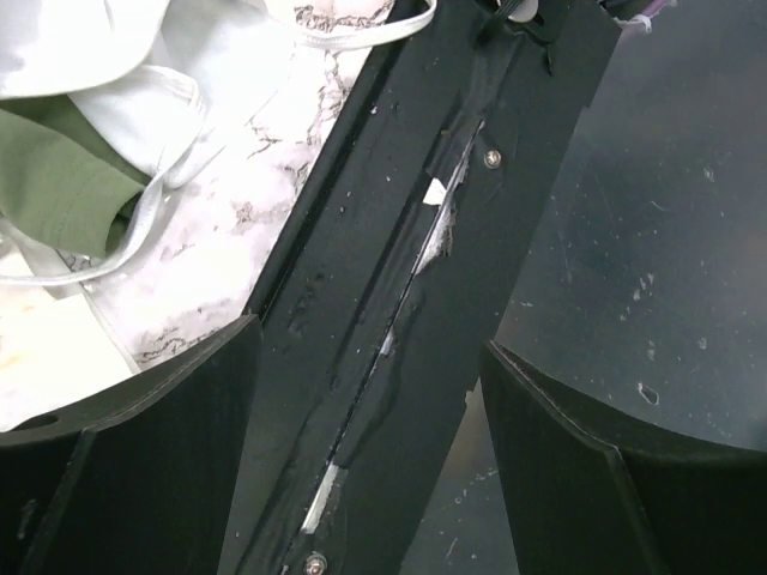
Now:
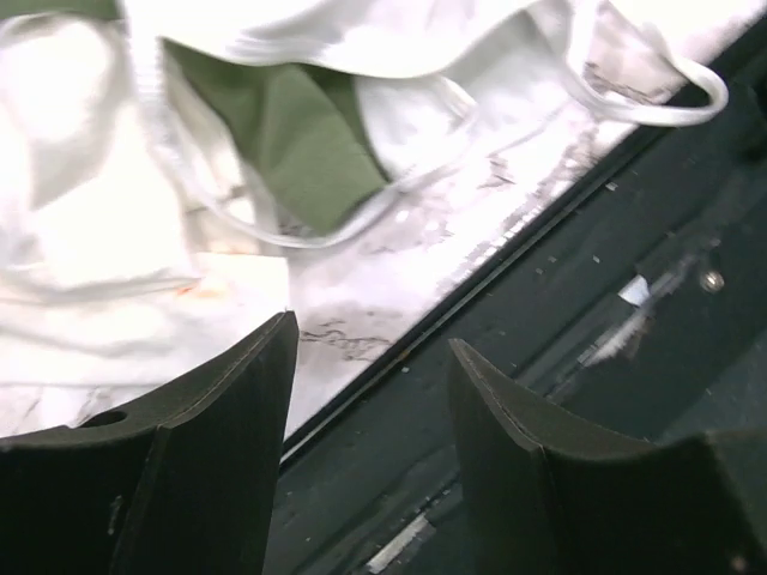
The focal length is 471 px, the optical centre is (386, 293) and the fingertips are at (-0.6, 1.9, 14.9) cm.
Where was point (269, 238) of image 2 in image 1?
[53, 282]
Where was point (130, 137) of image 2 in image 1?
out of view
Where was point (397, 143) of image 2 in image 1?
[142, 144]
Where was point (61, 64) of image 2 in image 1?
out of view
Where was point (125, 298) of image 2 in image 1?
out of view
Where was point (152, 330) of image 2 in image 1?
out of view
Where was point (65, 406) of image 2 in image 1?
out of view
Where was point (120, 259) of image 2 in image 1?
out of view
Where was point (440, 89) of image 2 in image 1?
[157, 78]
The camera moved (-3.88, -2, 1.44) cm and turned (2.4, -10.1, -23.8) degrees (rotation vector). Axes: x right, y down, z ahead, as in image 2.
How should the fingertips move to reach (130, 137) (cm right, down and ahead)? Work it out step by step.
Match in image 1: out of view, so can't triangulate
Estimated depth ~ 15.7 cm
Right of the camera ~ -8.7 cm
Down from the camera ~ -5.3 cm
Offset = (right, down, depth) - fingertips = (-8.7, -5.3, 15.7) - (-0.6, 1.9, 14.9) = (-8.1, -7.2, 0.8) cm
If I closed now, would that point be between the fingertips? no
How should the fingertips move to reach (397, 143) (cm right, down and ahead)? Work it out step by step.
Match in image 1: (142, 144)
Lens distortion: small
With the camera's turn undone = (142, 144) rotated by (-2.4, 10.1, 23.8) degrees = (309, 110)
Shift in x = 309 - 397 = -88 px
Pixels from centre = 309 - 386 = -77 px
Depth = (focal length * move right - pixels from centre * move ahead) / shift = (471 * (-3.88) - (-77) * 1.44) / (-88) = (-1827.48 - (-110.88)) / (-88) = -1716.6 / (-88) = 19.5 cm
Right of the camera = (x - centre x) * depth / focal length = (397 - 386) * 19.5 / 471 = 0.5 cm
Down from the camera = (y - centre y) * depth / focal length = (143 - 293) * 19.5 / 471 = -6.2 cm
Offset = (right, down, depth) - fingertips = (0.5, -6.2, 19.5) - (-0.6, 1.9, 14.9) = (1.1, -8.1, 4.6) cm
If I closed now, would that point be between the fingertips? no
